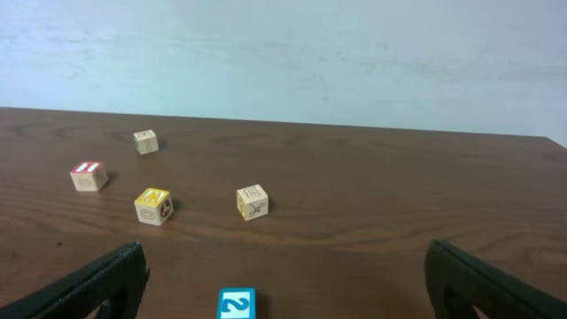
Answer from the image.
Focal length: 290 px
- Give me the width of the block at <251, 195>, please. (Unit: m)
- About 0.040 meters.
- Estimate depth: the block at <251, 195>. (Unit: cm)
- I'd say 35.4 centimeters.
